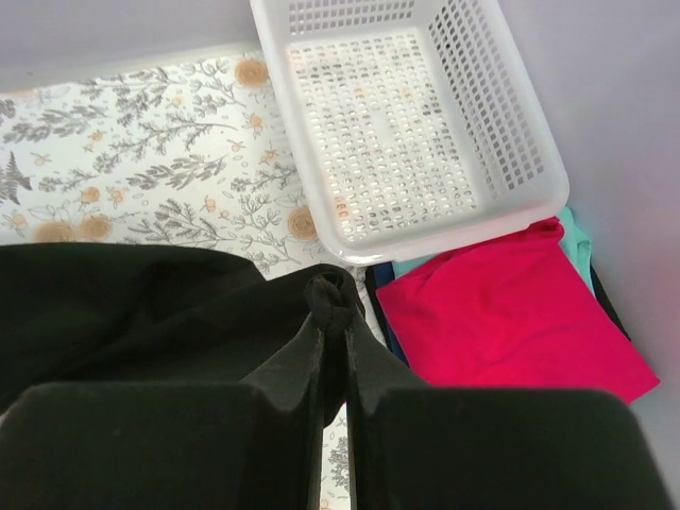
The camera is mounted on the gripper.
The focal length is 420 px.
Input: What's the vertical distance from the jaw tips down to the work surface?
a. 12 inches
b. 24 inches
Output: a. 12 inches
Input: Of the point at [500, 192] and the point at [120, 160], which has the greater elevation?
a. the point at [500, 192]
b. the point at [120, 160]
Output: a. the point at [500, 192]
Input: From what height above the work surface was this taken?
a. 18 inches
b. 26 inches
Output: a. 18 inches
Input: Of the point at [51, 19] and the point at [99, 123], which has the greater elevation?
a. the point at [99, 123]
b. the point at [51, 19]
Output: b. the point at [51, 19]
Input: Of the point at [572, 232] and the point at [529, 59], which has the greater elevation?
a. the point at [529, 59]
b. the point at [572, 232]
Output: a. the point at [529, 59]
